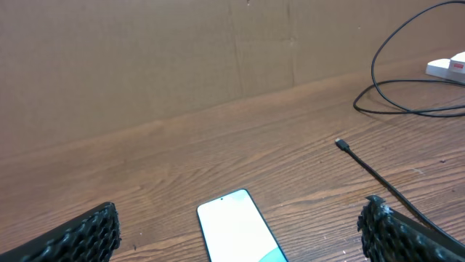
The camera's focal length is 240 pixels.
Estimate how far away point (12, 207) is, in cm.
40.4
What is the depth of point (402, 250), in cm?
7.4
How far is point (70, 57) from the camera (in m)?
0.519
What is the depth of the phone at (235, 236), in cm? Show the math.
Actual size ≈ 7.2 cm
Edge pixels: (207, 247), (266, 224)
Size in pixels = √((266 - 207)² + (247 - 224)²) = 63 px
Depth = focal length · actual size / size in pixels = 240 · 7.2 / 63 = 27.4 cm
